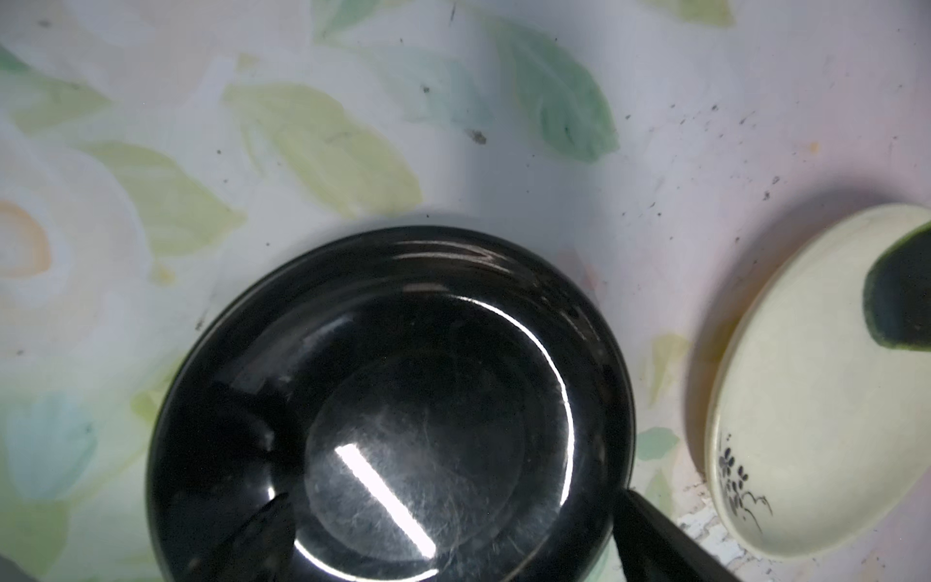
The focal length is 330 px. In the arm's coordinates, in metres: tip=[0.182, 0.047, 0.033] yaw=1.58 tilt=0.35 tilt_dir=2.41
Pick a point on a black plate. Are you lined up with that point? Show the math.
Black plate: at (428, 403)
Where the gripper would land: (432, 452)
Error right in the image ≈ -0.001 m
Error up in the image ≈ 0.018 m
Image right, in the arm's axes = (cos(yaw), sin(yaw)) = (cos(1.58), sin(1.58)) = (-0.009, 1.000)
Image up, in the arm's axes = (-sin(yaw), cos(yaw)) = (-1.000, -0.009)
Move = error right · image right + error up · image up = -0.001 · (-0.009, 1.000) + 0.018 · (-1.000, -0.009) = (-0.018, -0.001) m
Target = tip + move = (0.182, 0.047) + (-0.018, -0.001) = (0.164, 0.046) m
Length of the move = √((-0.018)² + (-0.001)²) = 0.018 m
Lined up (within 0.02 m)? 0.018 < 0.02, so yes
